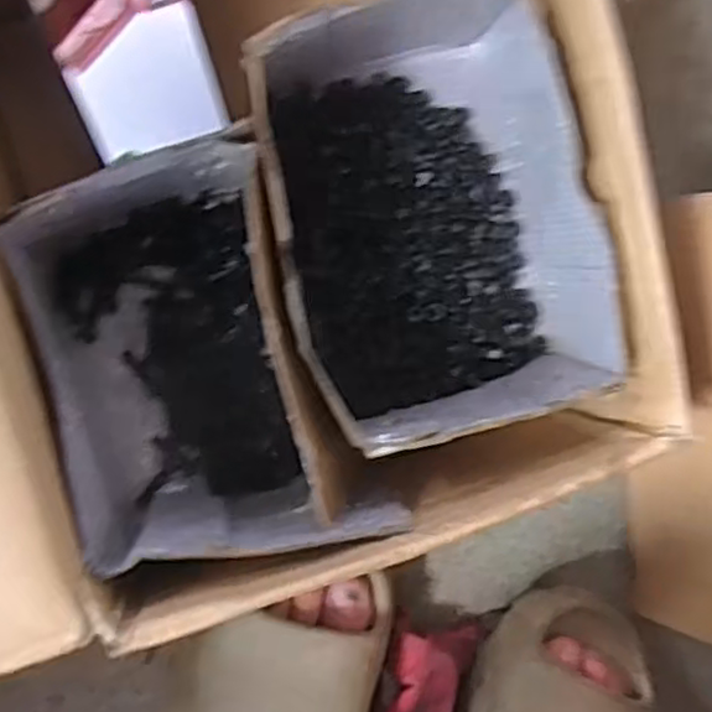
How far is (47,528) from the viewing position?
0.343 meters

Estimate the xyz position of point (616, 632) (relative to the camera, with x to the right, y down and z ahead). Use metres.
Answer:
(0.159, 0.169, 0.507)

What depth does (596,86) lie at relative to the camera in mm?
381

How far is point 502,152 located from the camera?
477mm

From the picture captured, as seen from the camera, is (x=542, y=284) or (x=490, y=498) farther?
(x=542, y=284)

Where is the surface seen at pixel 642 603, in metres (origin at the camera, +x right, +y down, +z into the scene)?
(0.181, 0.157, 0.523)

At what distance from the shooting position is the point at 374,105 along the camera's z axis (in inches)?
18.17

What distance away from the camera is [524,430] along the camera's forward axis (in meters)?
0.458

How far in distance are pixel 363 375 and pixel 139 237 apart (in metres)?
0.153

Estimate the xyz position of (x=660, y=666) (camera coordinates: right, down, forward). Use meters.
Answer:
(0.199, 0.203, 0.541)

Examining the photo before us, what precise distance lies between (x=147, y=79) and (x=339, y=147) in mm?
108

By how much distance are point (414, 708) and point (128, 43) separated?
1.303 feet

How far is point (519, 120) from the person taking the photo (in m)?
0.472

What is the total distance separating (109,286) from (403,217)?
17.3 centimetres

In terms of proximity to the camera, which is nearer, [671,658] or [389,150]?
[389,150]

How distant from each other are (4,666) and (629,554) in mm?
377

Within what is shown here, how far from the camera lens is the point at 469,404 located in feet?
1.451

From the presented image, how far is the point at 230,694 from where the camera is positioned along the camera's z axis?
44.4 centimetres

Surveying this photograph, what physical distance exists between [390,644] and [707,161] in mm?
366

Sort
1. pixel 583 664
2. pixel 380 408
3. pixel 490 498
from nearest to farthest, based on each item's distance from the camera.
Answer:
pixel 490 498 → pixel 380 408 → pixel 583 664

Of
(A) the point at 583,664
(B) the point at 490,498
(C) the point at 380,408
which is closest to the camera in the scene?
(B) the point at 490,498

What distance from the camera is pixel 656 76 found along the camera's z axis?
50.5 cm

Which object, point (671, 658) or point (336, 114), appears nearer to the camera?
point (336, 114)
